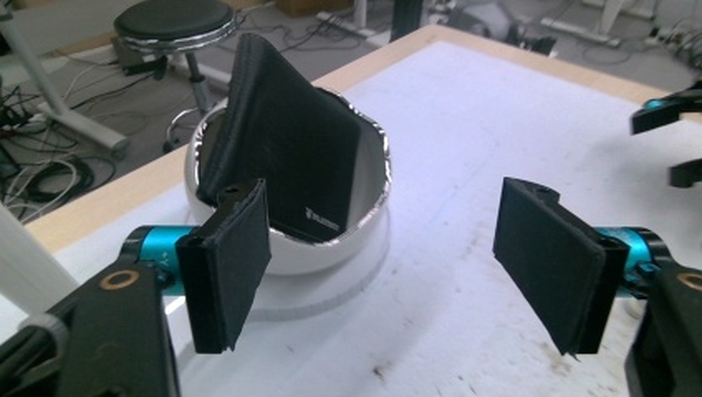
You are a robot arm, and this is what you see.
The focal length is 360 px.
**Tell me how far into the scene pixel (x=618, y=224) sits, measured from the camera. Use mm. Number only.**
319

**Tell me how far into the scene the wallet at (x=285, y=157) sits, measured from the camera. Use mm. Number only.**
208

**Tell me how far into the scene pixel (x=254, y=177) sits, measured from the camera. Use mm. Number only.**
188

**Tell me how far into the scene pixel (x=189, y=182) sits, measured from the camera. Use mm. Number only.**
204

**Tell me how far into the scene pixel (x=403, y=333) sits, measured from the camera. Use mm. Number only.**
242

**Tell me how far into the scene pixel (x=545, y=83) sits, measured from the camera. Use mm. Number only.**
501

